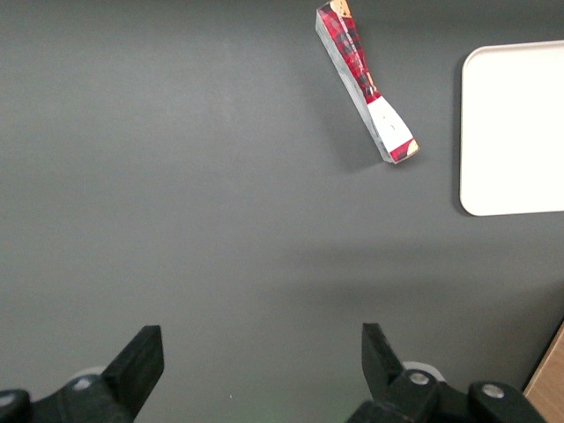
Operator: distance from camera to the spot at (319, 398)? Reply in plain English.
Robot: Depth: 0.644 metres.
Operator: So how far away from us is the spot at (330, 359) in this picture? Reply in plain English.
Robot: Roughly 0.629 metres from the viewpoint.
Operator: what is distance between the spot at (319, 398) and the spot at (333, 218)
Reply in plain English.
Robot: Roughly 0.348 metres in a straight line.
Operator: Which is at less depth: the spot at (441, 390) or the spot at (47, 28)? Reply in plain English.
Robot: The spot at (441, 390).
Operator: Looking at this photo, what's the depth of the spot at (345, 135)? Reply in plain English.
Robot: Roughly 0.562 metres from the viewpoint.
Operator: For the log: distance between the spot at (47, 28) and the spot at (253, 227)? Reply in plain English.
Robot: Straight line: 0.456 metres.
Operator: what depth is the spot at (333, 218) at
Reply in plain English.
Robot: The camera is 0.585 metres from the spot at (333, 218).
